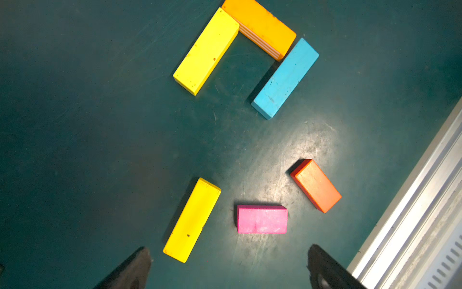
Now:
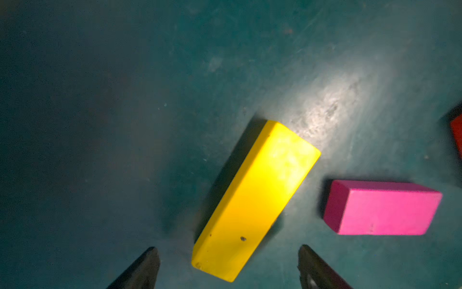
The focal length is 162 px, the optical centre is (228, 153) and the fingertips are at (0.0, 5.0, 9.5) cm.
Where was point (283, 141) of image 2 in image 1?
[202, 186]
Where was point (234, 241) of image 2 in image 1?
[184, 237]
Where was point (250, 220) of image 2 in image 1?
[191, 225]
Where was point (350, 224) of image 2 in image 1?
[242, 226]
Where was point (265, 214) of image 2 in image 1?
[199, 221]
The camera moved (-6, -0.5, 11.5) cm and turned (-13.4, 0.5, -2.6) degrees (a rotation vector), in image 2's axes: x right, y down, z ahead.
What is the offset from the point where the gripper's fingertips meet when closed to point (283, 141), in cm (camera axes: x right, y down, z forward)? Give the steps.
Same point in image 1: (202, 186)
Lens distortion: small
With the camera's turn undone = (202, 186) rotated by (13.4, -0.5, 2.6) degrees = (200, 146)
Disparity in x = 200 − 283 = -83 px
Pixels from centre = 200 − 228 = -28 px
Depth = (focal length × move right − pixels from centre × move ahead) / disparity = (162 × (-6) − (-28) × 11.5) / (-83) = (-972 − (-322)) / (-83) = -650 / (-83) = 7.8 cm
Right of the camera = (x − centre x) × depth / focal length = (283 − 228) × 7.8 / 162 = 2.6 cm
Down from the camera = (y − centre y) × depth / focal length = (141 − 153) × 7.8 / 162 = -0.6 cm
Offset = (right, down, depth) − fingertips = (2.6, -0.6, 7.8) − (0.0, 5.0, 9.5) = (2.6, -5.6, -1.7) cm
Between the fingers? no
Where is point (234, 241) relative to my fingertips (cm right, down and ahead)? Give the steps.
Same point in image 1: (184, 237)
Lens distortion: small, but non-square pixels can throw off triangulation
Estimated depth ≈ 9.0 cm
Right of the camera ≈ 0.4 cm
Down from the camera ≈ 4.5 cm
Offset = (right, down, depth) − fingertips = (0.4, 4.5, 9.0) − (0.0, 5.0, 9.5) = (0.4, -0.5, -0.5) cm
Between the fingers? yes
